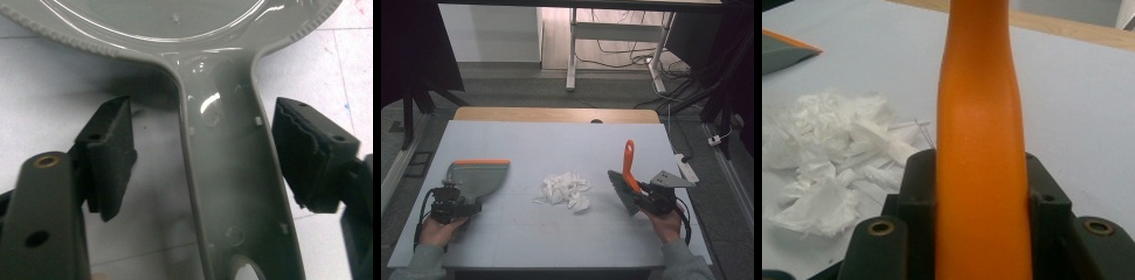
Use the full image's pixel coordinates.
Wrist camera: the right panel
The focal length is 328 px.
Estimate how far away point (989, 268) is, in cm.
7.2
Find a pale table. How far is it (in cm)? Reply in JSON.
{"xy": [1132, 128], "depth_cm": 25.3}
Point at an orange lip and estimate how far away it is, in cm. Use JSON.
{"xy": [786, 38], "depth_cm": 44.8}
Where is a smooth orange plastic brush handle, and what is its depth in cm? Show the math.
Pixel: (982, 128)
Edge pixels: (937, 158), (1024, 158)
Span in the image = 1024 − 937 = 87 px
True span ≈ 2.2 cm
Distance from the camera = focal length × true span / span in the image = 328 × 2.2 / 87 = 8.3 cm
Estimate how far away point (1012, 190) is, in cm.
7.8
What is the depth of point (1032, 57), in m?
0.35
